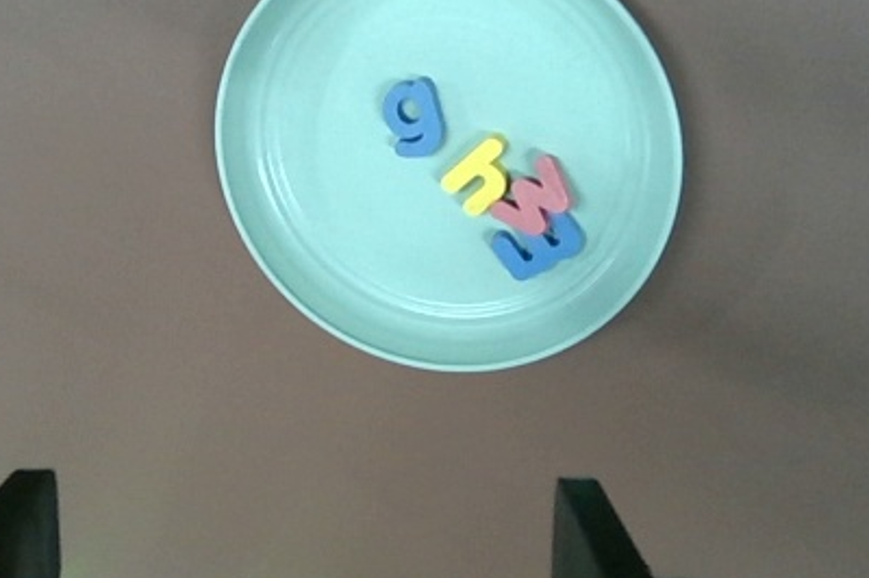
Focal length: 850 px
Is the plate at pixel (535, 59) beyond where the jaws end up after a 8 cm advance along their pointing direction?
Yes
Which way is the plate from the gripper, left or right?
Right
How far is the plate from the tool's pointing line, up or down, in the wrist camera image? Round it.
10 cm up
